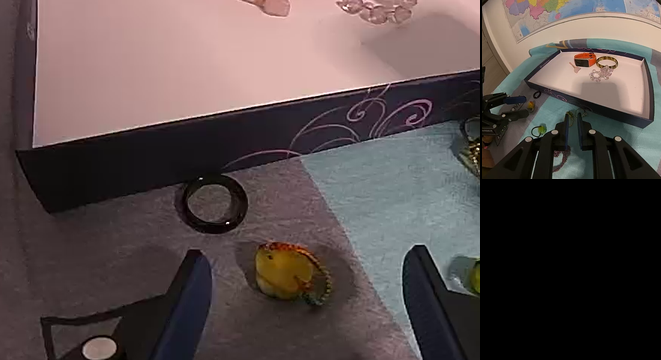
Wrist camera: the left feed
[INFO] the yellow charm at (289,271) breadth (meters): 0.017
[INFO] distance from camera to the shallow dark blue box at (302,137) (meters): 0.163
[INFO] the yellow charm at (289,271) depth estimate (meters): 0.132
